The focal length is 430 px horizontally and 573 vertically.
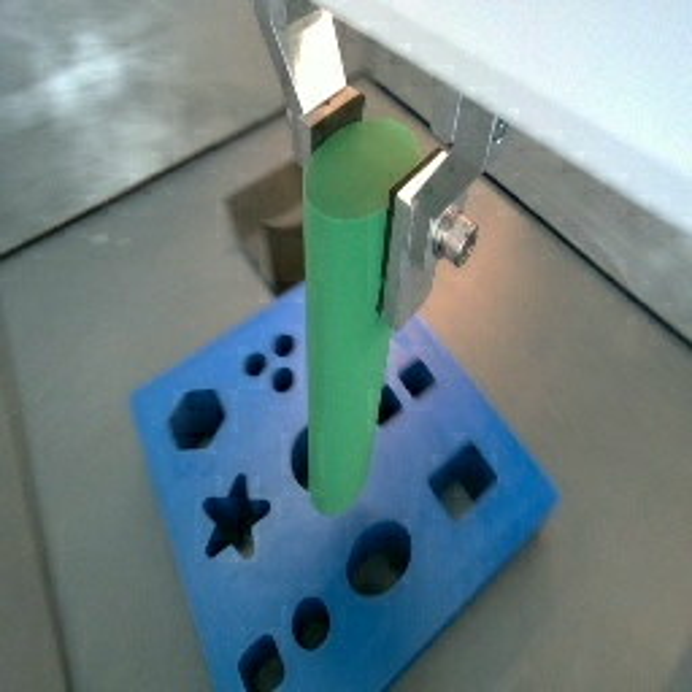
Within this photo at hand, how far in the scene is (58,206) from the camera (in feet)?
1.645

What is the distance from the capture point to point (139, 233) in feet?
1.641

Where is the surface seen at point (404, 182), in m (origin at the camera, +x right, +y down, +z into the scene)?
(0.019, -0.036, 0.122)

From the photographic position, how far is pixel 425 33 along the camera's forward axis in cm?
7.9

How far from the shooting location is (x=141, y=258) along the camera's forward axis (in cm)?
47.9

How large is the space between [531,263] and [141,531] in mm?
426

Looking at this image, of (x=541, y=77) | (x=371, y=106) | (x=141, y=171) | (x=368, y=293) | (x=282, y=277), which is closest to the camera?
(x=541, y=77)

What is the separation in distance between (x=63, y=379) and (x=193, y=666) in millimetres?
245

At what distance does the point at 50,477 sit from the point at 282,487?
0.214 m

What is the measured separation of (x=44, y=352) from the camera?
418 millimetres

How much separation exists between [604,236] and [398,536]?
34.1cm

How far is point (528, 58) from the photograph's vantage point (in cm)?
6.9

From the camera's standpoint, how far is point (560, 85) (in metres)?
0.068

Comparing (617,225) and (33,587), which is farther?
(617,225)

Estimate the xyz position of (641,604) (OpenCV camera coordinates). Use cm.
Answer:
(21.6, 13.6, 29.8)

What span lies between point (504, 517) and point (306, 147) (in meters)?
0.230

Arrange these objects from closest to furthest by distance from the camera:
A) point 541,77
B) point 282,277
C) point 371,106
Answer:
point 541,77
point 282,277
point 371,106

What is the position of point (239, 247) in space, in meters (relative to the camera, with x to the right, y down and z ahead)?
(-0.112, -0.087, 0.482)

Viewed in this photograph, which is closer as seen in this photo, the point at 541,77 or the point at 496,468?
the point at 541,77

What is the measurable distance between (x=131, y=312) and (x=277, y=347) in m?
0.185

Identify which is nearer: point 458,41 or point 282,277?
point 458,41

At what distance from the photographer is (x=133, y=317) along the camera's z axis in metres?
0.437

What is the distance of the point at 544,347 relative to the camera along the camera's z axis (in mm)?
406
